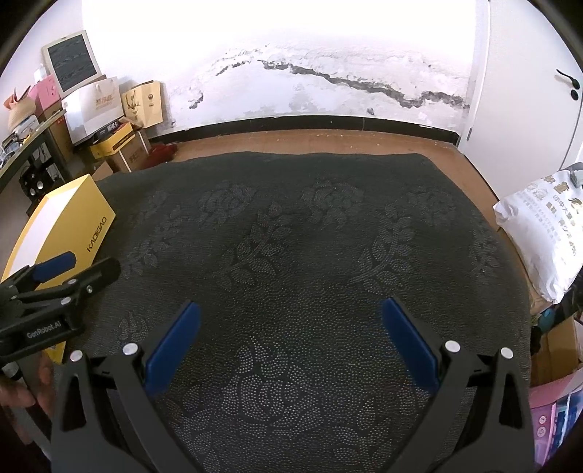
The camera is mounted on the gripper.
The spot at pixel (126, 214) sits 33.8cm from the camera.
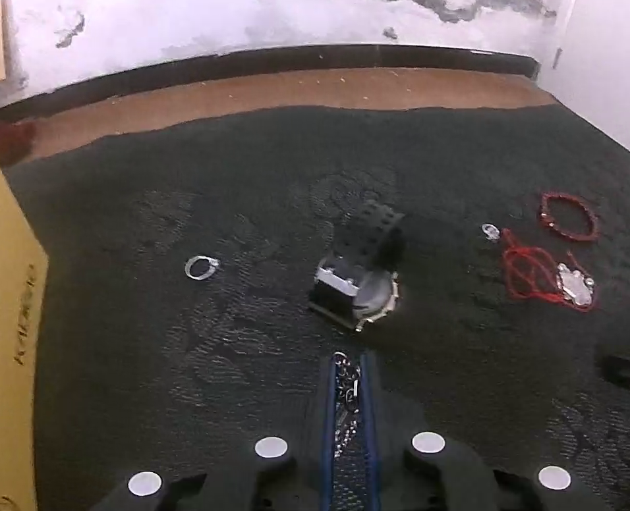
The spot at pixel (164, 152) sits 35.3cm from the camera.
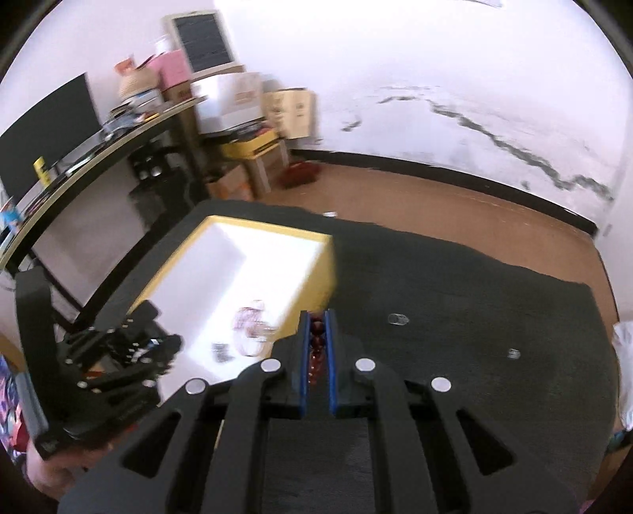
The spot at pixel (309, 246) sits 36.6cm from the camera.
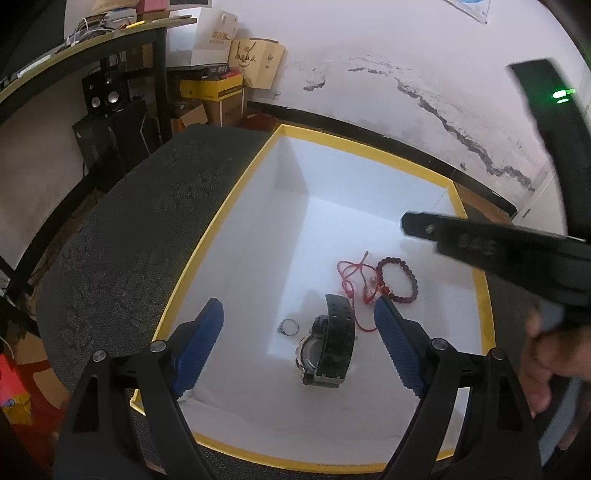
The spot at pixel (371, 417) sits 16.4cm from the camera.
